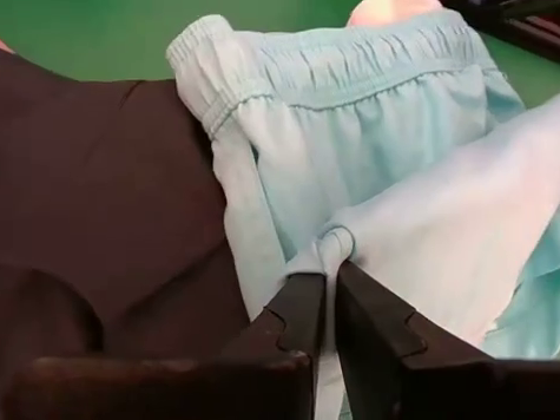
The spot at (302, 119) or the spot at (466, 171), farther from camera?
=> The spot at (302, 119), I'd say.
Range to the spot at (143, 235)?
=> The spot at (143, 235) sits about 164 mm away.
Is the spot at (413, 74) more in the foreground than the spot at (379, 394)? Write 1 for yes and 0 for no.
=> 0
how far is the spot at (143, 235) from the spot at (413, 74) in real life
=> I get 151 mm.
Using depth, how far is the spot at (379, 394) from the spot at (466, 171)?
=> My estimate is 90 mm.
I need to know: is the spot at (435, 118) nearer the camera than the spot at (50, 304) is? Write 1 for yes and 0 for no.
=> 0
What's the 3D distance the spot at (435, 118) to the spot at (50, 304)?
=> approx 192 mm
